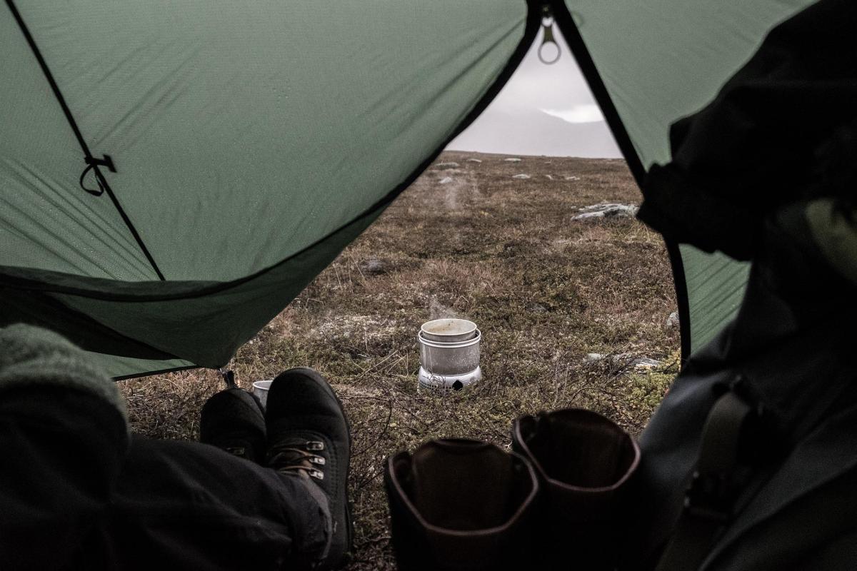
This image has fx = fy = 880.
> Now determine: the rock on ground located at <625, 360> or pixel <82, 5>, which is farther from the camera?
the rock on ground located at <625, 360>
> Pick the nearer of pixel <223, 185> and the metal pot located at <449, 355>.
pixel <223, 185>
> What's the range from the camera to pixel <563, 31>?
2.06 m
